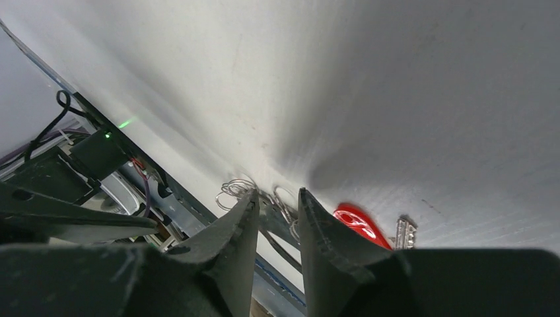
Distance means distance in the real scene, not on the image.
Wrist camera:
Estimate the distance that separates pixel (276, 141) and pixel (539, 15). No need to be exact.
Roughly 103mm

How far does the camera sit from pixel (296, 18)? No need to be exact.
Roughly 83mm

Tell me the distance from the viewpoint to pixel (451, 53). No need to be exact.
Roughly 63mm

Could you tell me how far apart pixel (482, 84) and pixel (451, 53) really are? No need to be exact.
Roughly 10mm

What's the z-distance of pixel (276, 141) from the camera? No need to be exact.
Roughly 139mm

If I drew a straight line from pixel (296, 18) to pixel (284, 22), how long would it be? No need to be exact.
Roughly 5mm

